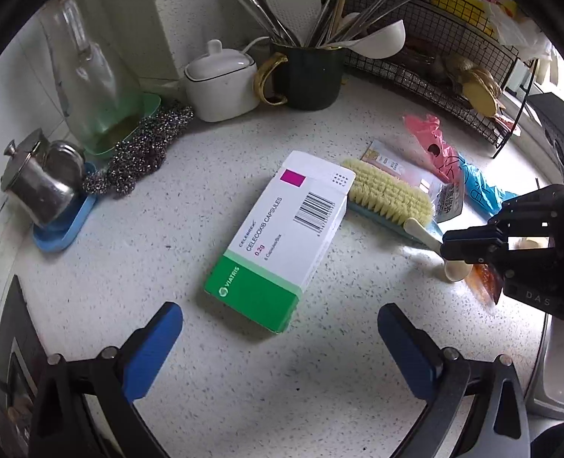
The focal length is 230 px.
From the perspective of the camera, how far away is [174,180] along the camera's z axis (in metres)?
0.22

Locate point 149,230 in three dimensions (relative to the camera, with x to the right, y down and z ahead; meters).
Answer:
(-0.130, 0.000, 0.200)

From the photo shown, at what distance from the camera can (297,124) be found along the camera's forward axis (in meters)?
0.25

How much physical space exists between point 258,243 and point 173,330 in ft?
0.27

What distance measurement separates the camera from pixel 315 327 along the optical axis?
16.1 centimetres

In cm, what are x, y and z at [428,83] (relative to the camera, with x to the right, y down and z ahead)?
(21.3, -21.5, 23.6)

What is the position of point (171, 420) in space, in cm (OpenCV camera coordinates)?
(-9.1, 15.7, 12.3)

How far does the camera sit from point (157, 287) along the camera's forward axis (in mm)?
175

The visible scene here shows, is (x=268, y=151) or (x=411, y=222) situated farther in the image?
(x=268, y=151)

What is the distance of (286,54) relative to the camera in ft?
0.63

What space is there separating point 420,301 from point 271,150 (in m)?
0.21

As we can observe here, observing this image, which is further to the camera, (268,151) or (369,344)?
(268,151)

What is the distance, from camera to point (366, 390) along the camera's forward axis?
0.445ft

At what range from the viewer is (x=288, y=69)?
0.696 feet

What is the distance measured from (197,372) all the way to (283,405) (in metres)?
0.07

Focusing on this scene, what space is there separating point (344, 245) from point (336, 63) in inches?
7.92

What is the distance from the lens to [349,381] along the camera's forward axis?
0.14m

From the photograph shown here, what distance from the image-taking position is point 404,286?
0.17 metres

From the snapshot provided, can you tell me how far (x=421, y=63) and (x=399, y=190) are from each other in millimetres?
244

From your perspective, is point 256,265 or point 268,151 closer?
point 256,265

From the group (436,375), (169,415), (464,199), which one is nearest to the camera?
(436,375)

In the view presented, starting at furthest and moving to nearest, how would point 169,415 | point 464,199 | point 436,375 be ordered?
point 464,199
point 169,415
point 436,375

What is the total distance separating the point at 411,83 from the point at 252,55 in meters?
0.23
